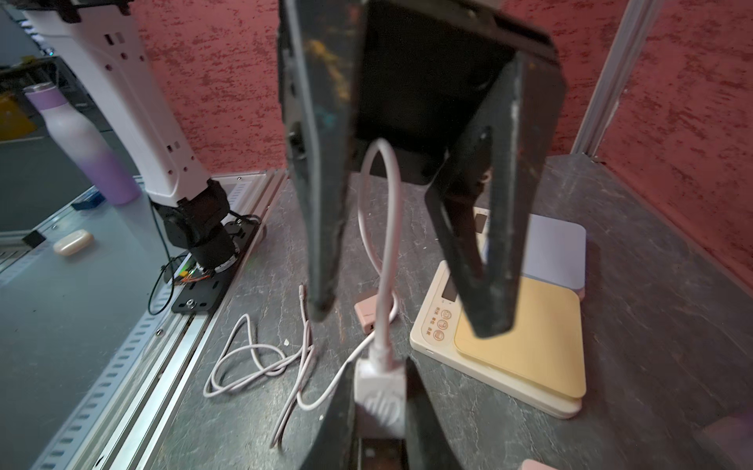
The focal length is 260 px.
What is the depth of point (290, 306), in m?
0.397
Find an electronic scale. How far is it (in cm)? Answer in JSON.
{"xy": [529, 361], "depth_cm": 27.3}
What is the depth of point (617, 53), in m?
0.507
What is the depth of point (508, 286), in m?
0.071
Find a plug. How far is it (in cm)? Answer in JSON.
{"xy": [380, 394], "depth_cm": 7.2}
